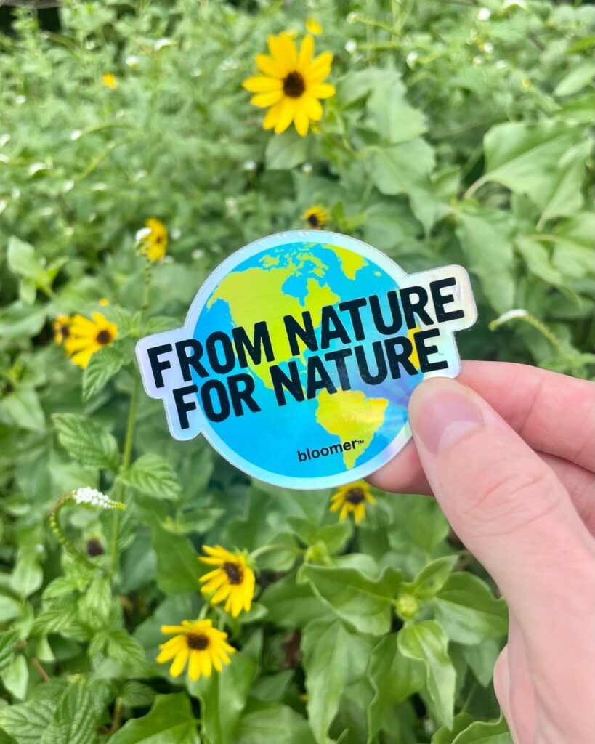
[INFO] the green leaf at 434,661 tip-to-tip length: 2.2 inches.
[INFO] the green leaf at 434,661 → the plant stem at 130,424 length: 8.2 inches.
